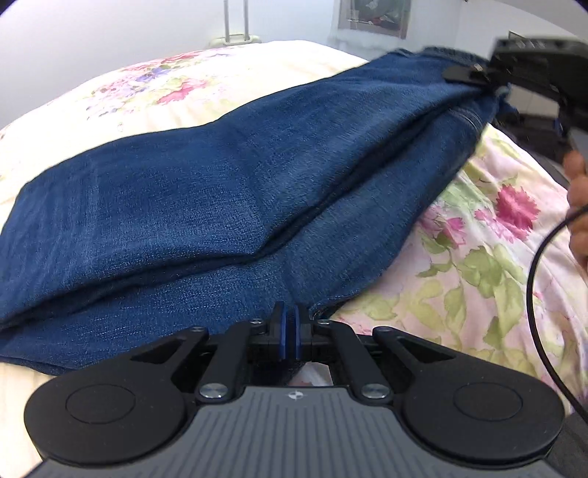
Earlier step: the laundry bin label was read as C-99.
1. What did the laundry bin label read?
C-99
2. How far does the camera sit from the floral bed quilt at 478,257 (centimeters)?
17.5 centimetres
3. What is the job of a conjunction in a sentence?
A conjunction joins words, phrases or clauses together.
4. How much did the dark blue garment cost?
The photo can't show that.
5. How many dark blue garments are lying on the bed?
There is one dark blue garment on the bed.
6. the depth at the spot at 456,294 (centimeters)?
15.4 centimetres
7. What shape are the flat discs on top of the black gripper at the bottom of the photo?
The flat discs on the gripper are round.
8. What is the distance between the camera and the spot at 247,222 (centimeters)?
18.1 centimetres
